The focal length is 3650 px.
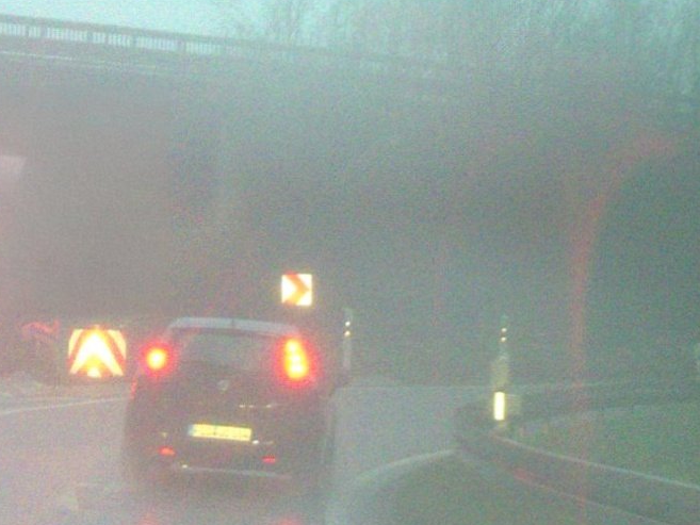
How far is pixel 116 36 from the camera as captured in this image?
246 feet

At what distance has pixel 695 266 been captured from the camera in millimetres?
13029

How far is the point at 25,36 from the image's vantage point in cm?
7487

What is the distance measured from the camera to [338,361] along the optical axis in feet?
196
